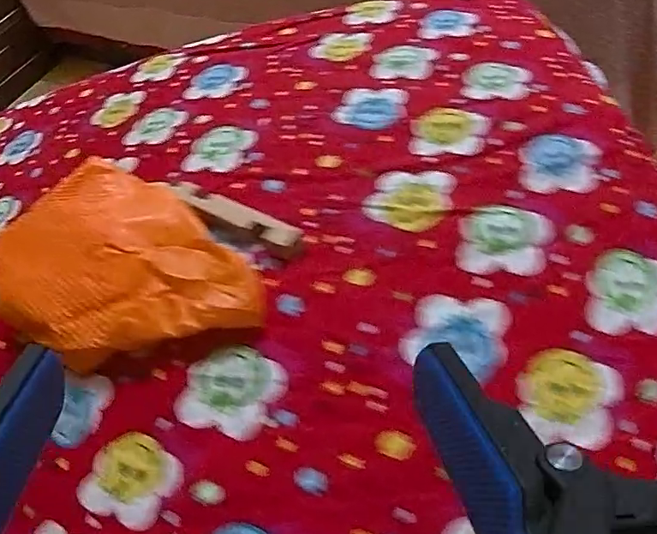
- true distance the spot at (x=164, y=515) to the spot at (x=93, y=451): 1.7 inches
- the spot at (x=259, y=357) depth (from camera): 7.9 inches
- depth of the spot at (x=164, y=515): 6.6 inches
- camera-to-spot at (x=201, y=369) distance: 8.0 inches
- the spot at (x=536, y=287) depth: 7.7 inches
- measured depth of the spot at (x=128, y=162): 11.5 inches
